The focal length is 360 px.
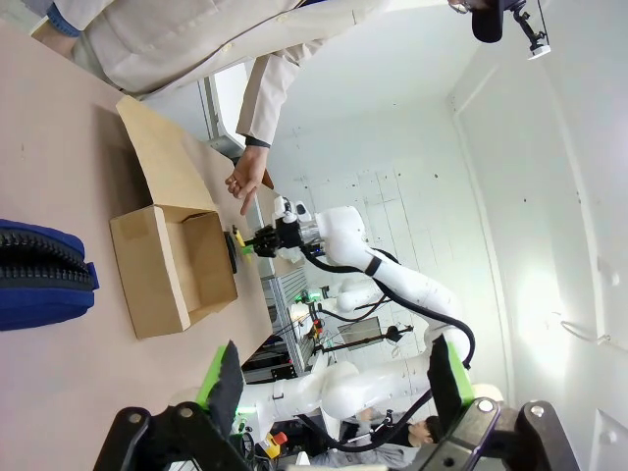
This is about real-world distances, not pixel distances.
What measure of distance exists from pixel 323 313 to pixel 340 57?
1.800m

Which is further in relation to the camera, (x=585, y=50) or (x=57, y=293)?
(x=585, y=50)

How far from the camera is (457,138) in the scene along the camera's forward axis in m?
3.312

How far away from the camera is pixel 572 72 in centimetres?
143.2

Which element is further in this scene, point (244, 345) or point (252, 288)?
point (252, 288)

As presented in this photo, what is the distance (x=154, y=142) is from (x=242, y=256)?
1.797 ft

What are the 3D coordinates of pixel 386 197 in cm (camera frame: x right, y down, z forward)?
(70.1, -42.0, 338.6)

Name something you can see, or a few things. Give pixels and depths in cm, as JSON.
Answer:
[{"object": "box", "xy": [168, 266], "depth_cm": 46.7}]

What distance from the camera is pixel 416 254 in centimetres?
339.2

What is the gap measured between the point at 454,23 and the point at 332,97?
1226 millimetres

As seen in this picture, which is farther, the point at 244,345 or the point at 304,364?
the point at 304,364

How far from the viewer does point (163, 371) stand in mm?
509

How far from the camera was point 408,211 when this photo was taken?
11.080 feet

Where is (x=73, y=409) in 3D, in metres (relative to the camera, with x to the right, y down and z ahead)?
(-0.271, 0.190, 0.303)

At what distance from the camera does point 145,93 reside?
2.239 feet

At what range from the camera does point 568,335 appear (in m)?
2.067

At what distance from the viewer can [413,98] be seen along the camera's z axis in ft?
10.345

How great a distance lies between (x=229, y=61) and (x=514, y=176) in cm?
255.3
